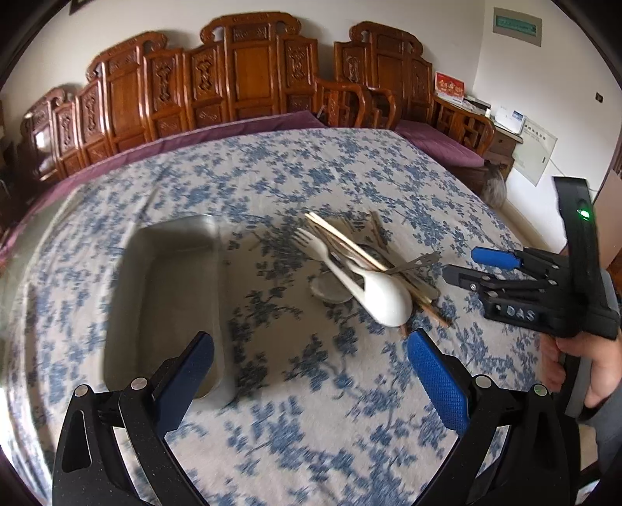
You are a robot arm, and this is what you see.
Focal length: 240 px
What's the distance between the surface at (397,155) and the metal tray at (167,296)? (Unit: cm) -> 58.4
How far is the surface at (299,445) from me, looking through this camera? (Unit: cm) -> 16.1
Which of these is closer to the viewer: the metal tray at (167,296) or the surface at (141,216)? -> metal tray at (167,296)
How far is the surface at (161,294) from where the picture was taken? (Unit: cm) -> 24.7
What distance is the surface at (397,155) from the camera at? (Unit: cm) -> 53.9
